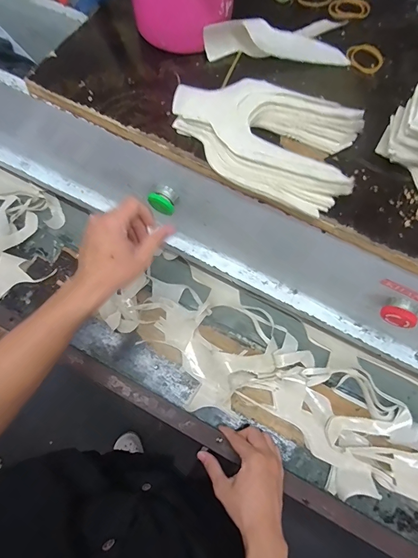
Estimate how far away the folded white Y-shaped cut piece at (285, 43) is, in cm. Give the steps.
Edges: (205, 52), (344, 54)
Real size ≈ 16.5 cm
Size in pixels = √((344 − 205)² + (54 − 52)²) = 139 px
Focal length ≈ 350 px
Distance from the camera = focal length × real size ÷ size in pixels = 350 × 16.5 ÷ 139 = 41.5 cm
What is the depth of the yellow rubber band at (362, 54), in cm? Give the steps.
Edges: (347, 57), (383, 57)
Real size ≈ 4.4 cm
Size in pixels = 383 − 347 = 36 px
Distance from the camera = focal length × real size ÷ size in pixels = 350 × 4.4 ÷ 36 = 42.8 cm
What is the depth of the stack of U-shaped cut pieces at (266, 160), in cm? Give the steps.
Edges: (172, 125), (353, 180)
Real size ≈ 19.8 cm
Size in pixels = √((353 − 172)² + (180 − 125)²) = 189 px
Distance from the camera = focal length × real size ÷ size in pixels = 350 × 19.8 ÷ 189 = 36.7 cm
